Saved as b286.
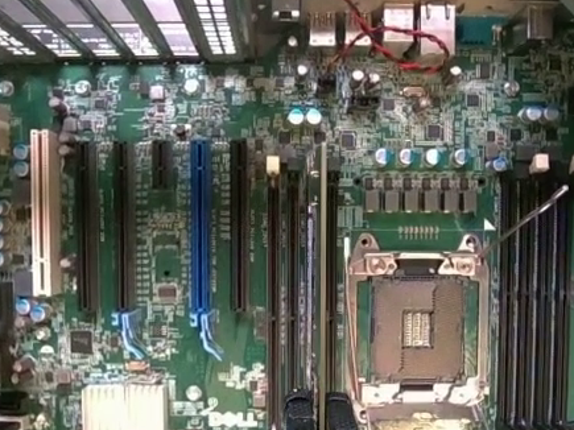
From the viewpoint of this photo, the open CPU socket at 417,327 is 27.8 cm away.
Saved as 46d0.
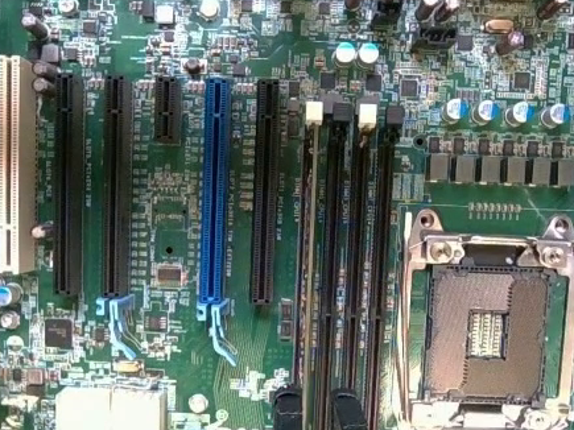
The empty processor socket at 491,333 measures 4.8 cm across.
